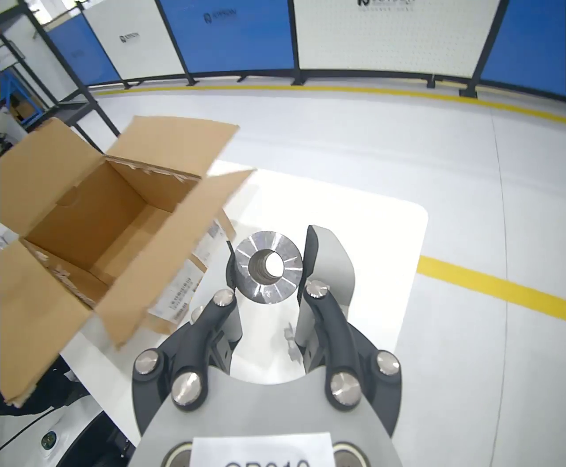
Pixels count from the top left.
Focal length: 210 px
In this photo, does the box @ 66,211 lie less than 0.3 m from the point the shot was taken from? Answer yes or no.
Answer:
No.
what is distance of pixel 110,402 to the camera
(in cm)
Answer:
35.0 cm.
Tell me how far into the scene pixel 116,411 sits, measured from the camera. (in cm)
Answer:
34.2 cm.
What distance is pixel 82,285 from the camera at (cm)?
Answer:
33.1 cm.
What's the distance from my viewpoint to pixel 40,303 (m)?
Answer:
0.266 m.
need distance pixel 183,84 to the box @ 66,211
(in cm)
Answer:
312.2 cm.
